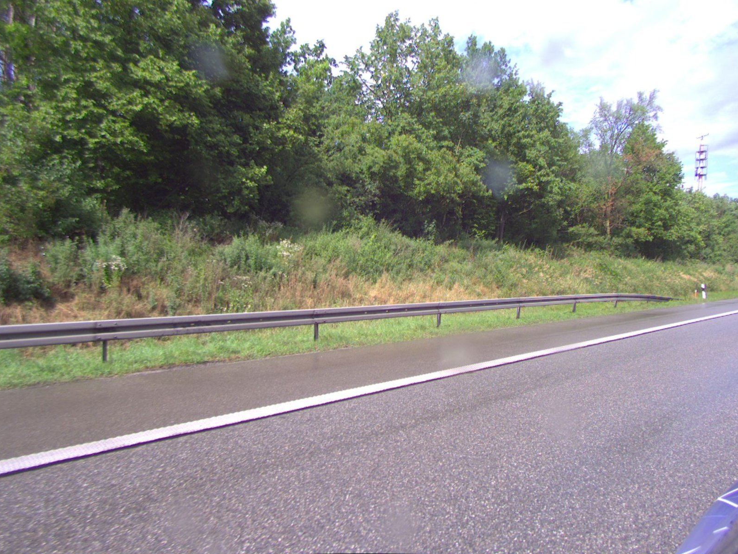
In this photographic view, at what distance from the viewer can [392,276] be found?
17075 millimetres

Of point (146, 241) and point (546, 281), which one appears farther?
point (546, 281)

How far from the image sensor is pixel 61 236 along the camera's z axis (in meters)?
11.1

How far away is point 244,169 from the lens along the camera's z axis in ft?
47.8

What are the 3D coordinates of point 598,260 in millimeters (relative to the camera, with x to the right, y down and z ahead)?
(14524, -1000, 29117)

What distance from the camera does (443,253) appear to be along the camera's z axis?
20.5 meters

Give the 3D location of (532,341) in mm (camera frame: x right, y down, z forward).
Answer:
(3631, 1387, 10235)

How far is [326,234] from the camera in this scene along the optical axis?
53.0 ft

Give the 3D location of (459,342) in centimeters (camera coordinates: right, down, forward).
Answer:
(194, 136, 988)

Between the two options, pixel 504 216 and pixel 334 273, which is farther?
pixel 504 216

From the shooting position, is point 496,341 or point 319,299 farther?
point 319,299

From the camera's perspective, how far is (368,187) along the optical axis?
19.1 meters

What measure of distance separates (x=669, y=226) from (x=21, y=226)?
5182 cm

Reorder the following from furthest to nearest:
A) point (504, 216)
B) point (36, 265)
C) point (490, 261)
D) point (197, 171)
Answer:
1. point (504, 216)
2. point (490, 261)
3. point (197, 171)
4. point (36, 265)

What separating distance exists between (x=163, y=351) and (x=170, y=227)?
6778mm

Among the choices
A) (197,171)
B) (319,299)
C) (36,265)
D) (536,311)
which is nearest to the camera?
(36,265)

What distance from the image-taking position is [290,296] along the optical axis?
13.2 metres

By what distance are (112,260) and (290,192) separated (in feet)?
28.2

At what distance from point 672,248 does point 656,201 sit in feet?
26.7

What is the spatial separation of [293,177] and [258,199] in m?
1.64

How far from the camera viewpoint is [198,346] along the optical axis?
863 cm

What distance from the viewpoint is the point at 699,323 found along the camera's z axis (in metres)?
14.1

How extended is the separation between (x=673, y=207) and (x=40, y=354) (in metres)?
48.5
